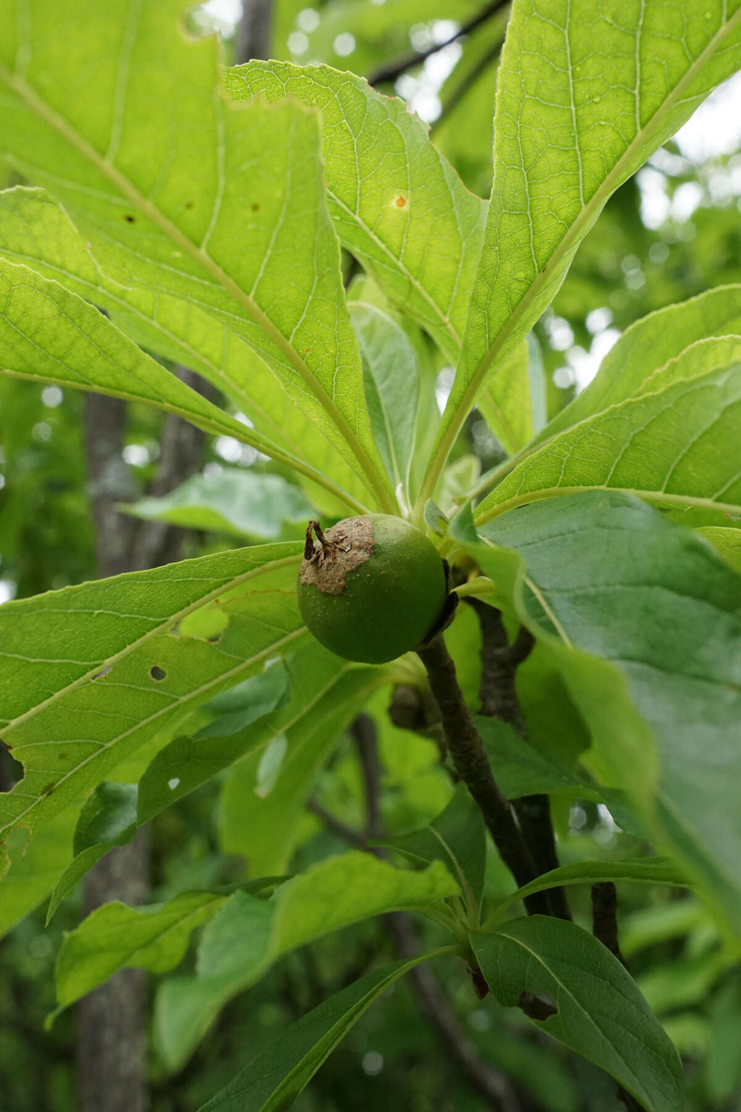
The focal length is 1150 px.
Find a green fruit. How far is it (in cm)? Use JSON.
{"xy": [371, 587], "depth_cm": 23.1}
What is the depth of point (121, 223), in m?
0.214
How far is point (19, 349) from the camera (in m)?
0.249
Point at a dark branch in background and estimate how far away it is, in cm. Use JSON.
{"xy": [511, 713], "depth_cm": 30.7}
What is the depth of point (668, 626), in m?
0.199
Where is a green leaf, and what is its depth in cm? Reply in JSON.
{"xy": [386, 193], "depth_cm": 26.9}
